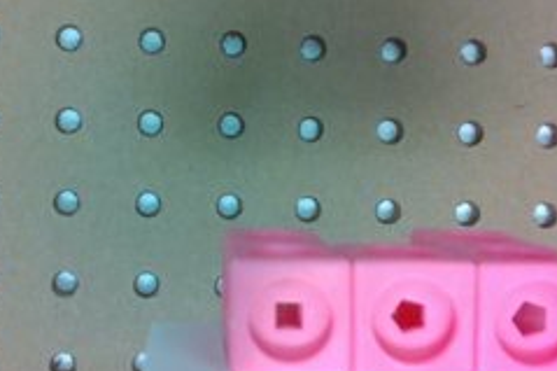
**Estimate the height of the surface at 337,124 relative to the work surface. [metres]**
0.000 m

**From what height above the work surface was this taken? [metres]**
0.223 m

